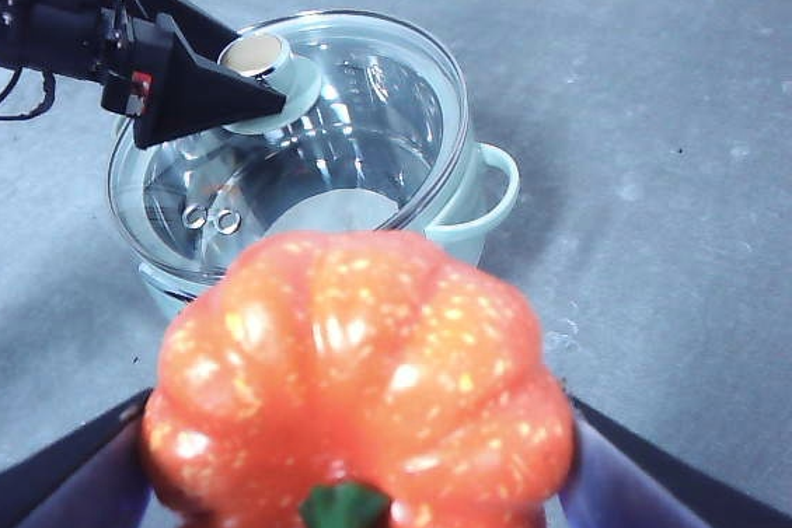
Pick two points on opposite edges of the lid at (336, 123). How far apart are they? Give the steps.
Actual size ≈ 24.3 cm
Opposite edges: (109, 188), (464, 88)
Size in pixels = √((464 − 109)² + (188 − 88)²) = 369 px
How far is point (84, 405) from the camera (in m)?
0.490
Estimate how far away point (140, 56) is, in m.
0.316
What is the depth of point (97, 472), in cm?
8.8
